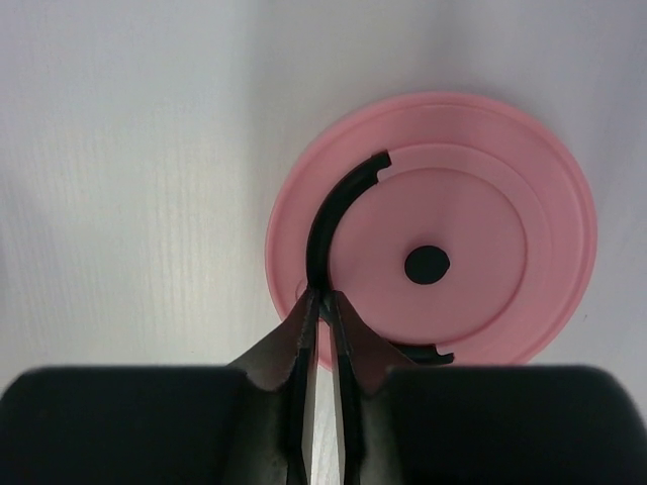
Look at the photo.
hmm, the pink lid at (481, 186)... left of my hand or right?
right
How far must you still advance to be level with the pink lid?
3.2 cm more.
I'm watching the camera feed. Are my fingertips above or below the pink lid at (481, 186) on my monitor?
In the photo, the fingertips are below the pink lid at (481, 186).
